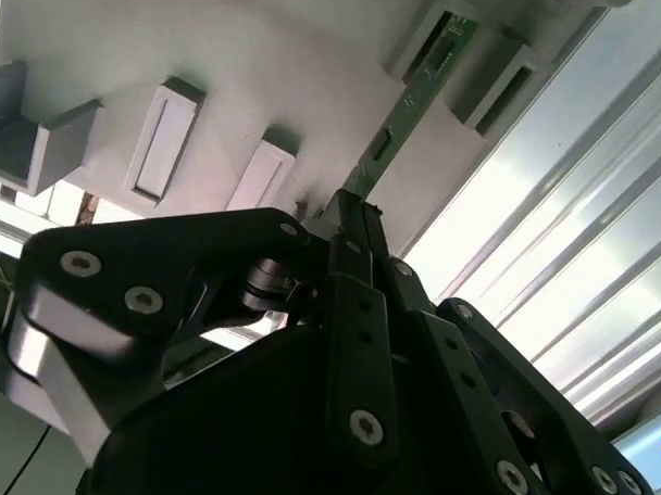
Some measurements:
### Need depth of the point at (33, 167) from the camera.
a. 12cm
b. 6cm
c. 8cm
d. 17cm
d. 17cm

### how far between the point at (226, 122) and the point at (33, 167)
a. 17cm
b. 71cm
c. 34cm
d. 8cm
d. 8cm

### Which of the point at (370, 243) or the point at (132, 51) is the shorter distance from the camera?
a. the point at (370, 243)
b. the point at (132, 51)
a. the point at (370, 243)

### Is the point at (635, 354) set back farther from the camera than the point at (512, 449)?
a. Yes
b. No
a. Yes

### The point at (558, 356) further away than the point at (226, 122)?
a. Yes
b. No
a. Yes

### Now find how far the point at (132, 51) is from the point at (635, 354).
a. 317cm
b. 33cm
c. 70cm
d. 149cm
b. 33cm

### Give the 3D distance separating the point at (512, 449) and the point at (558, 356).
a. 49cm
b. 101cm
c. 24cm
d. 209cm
c. 24cm

